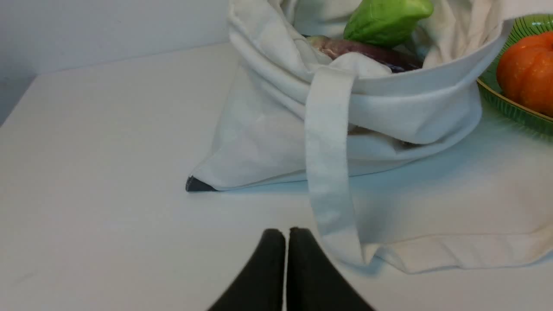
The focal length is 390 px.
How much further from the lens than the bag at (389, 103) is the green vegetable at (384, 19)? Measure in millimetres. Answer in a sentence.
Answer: It's 60 millimetres farther away.
